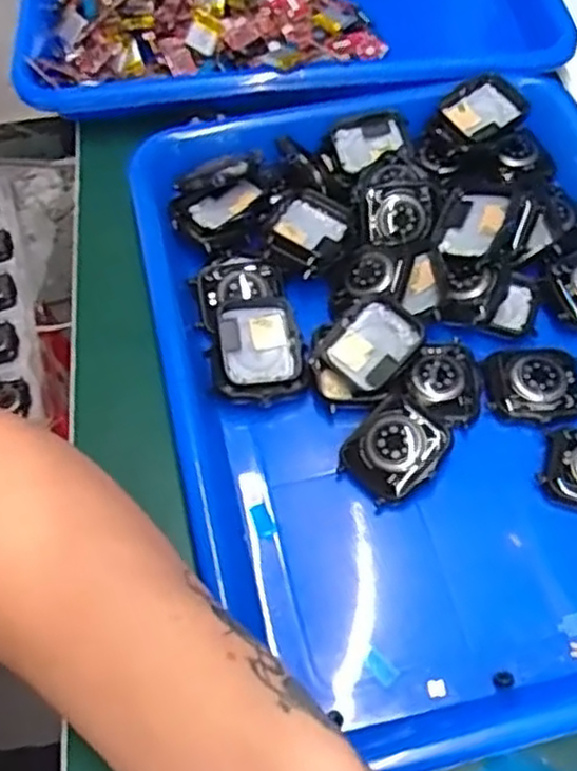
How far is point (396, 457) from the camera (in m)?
0.329
